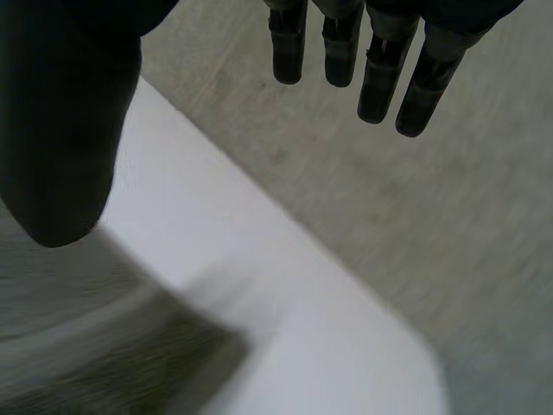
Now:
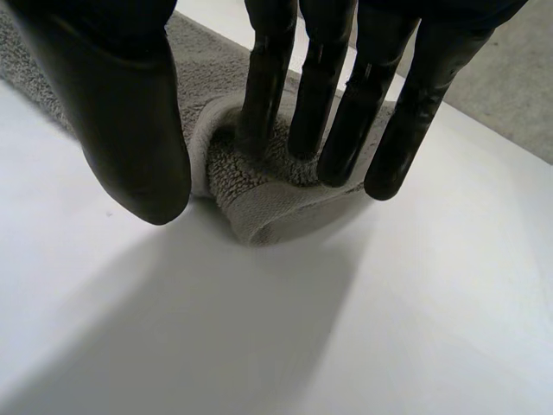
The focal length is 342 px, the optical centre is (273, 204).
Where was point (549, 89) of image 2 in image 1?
[418, 297]
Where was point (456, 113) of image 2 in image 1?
[336, 295]
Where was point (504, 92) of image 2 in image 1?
[383, 286]
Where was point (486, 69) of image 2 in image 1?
[372, 261]
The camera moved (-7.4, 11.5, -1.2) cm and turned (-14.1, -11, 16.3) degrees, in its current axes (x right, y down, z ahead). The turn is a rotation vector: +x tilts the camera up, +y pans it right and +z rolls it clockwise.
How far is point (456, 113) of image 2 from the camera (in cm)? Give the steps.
In image 1: (336, 295)
Lens distortion: small
With the camera's turn undone = (336, 295) rotated by (14.1, 11, -16.3) degrees = (416, 181)
Shift in y = 181 - 113 = 68 px
Pixels from centre = 181 - 204 = -23 px
Depth = (focal length × move down - pixels from centre × move ahead) / shift = (342 × 11.5 - (-23) × (-1.2)) / 68 = (3933 - 27.6) / 68 = 3905.4 / 68 = 57.4 cm
